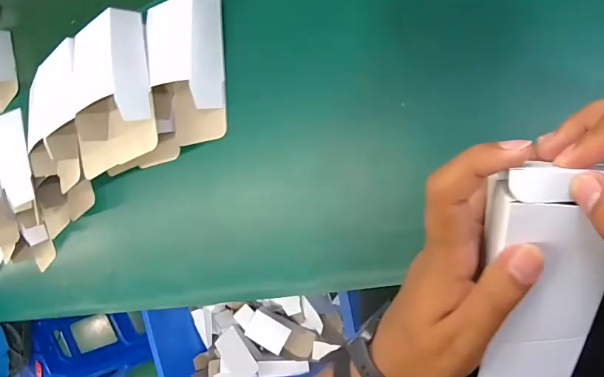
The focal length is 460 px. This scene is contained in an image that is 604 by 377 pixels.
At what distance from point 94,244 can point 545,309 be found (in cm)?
52.0

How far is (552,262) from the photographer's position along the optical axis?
18.8cm

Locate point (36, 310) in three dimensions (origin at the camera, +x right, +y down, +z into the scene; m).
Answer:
(-0.423, 0.166, 0.605)

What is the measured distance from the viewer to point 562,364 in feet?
0.733

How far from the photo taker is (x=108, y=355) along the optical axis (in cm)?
135.0

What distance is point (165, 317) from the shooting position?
1.088 m

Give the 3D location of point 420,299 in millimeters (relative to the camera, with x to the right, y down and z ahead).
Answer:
(59, 55, 218)

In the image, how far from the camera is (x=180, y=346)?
110.4 centimetres

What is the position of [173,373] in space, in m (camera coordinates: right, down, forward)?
(-0.342, 0.448, 1.056)

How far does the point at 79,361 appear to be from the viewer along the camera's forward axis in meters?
1.267

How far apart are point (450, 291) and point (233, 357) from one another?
86.3 centimetres

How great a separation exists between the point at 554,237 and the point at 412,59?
220 millimetres

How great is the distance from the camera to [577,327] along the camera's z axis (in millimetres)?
209

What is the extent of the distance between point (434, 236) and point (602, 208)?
3.16 inches

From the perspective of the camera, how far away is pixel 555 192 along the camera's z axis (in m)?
0.176

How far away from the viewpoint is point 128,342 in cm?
139.6
